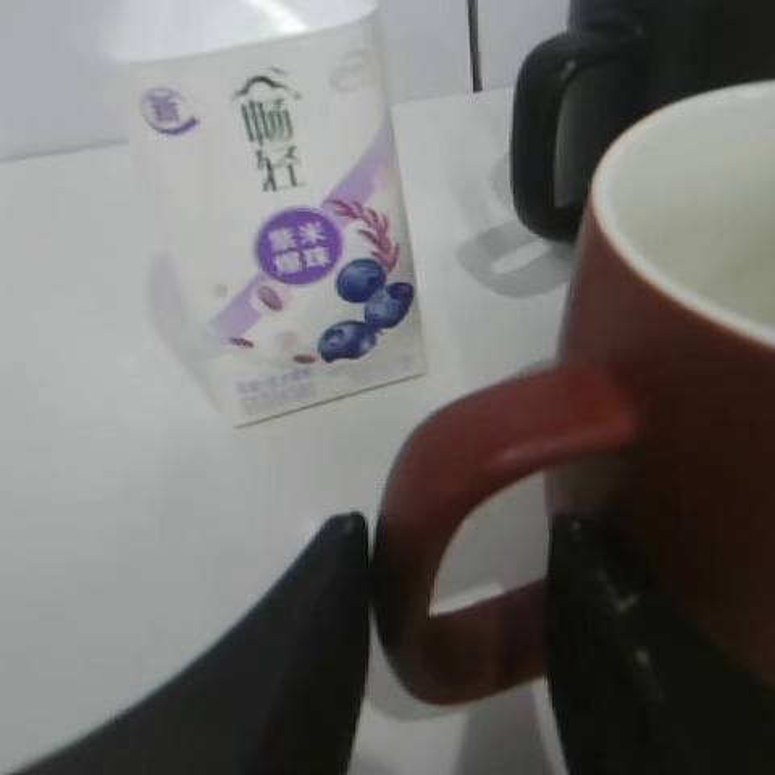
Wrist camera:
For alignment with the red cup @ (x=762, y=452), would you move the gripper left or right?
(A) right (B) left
(A) right
